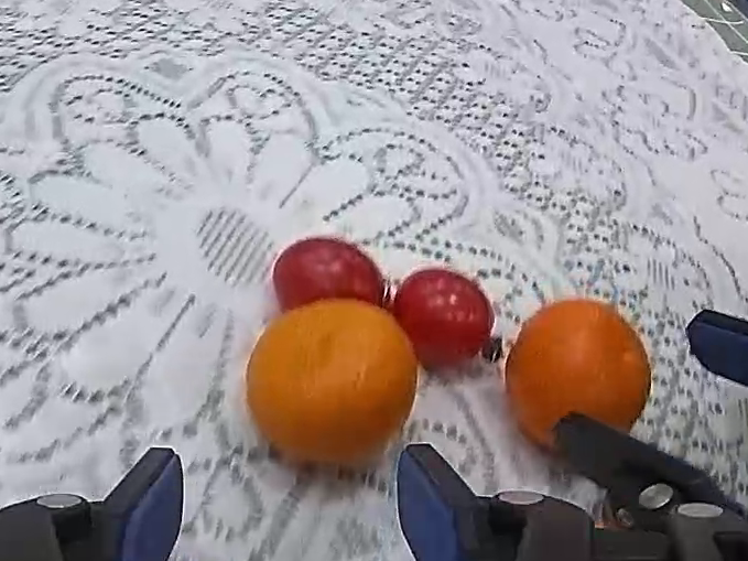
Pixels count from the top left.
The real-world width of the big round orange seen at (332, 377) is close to 0.04 m.
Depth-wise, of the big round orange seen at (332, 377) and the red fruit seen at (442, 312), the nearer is the big round orange.
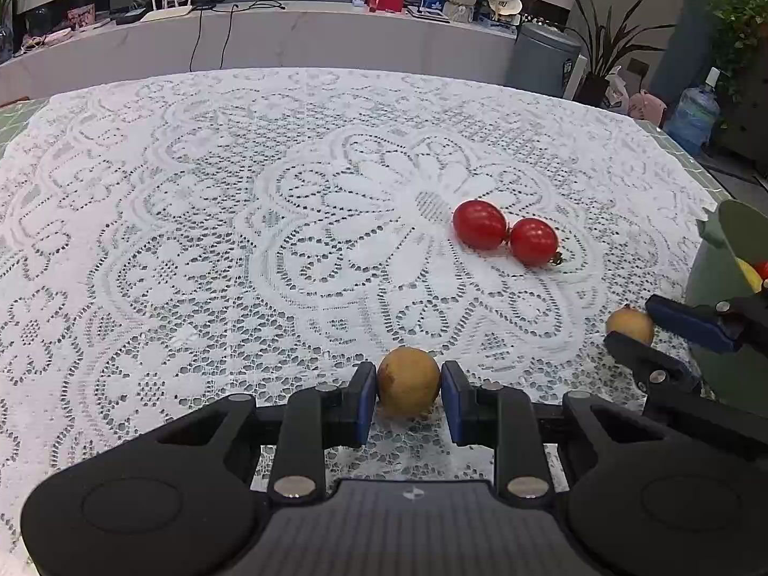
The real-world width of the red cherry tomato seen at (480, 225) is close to 0.03 m.
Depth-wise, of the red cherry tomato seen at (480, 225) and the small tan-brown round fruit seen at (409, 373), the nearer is the small tan-brown round fruit.
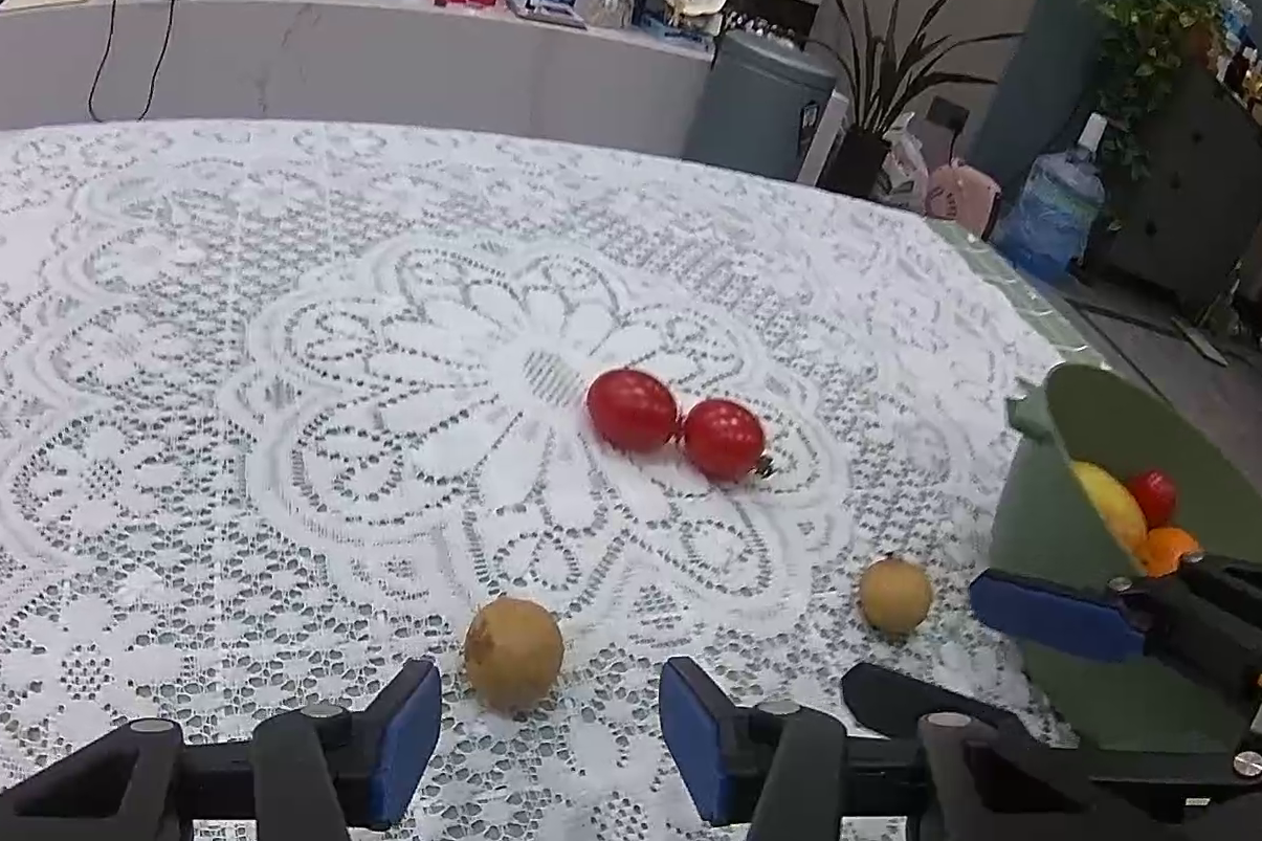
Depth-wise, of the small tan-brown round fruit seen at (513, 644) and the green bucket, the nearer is the small tan-brown round fruit.
